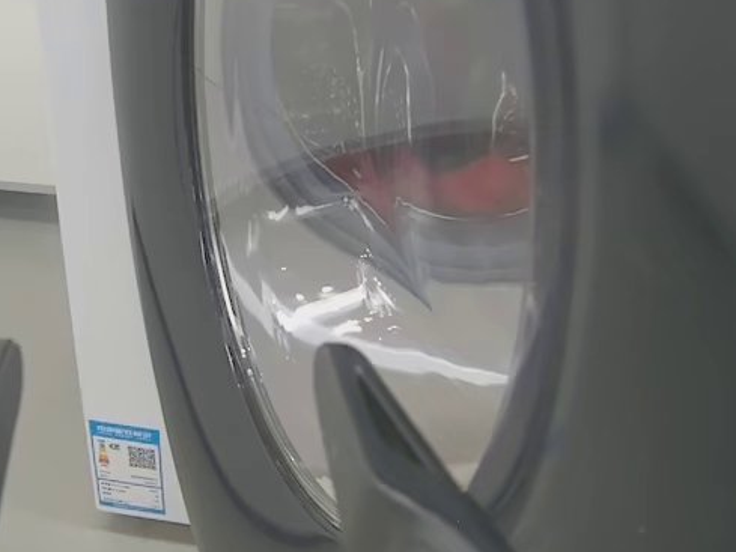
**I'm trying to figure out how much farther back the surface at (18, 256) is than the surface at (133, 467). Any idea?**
47.9 cm.

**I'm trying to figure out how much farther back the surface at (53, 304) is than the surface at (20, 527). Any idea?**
33.6 cm.

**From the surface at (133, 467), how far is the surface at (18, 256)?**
62.2 cm.

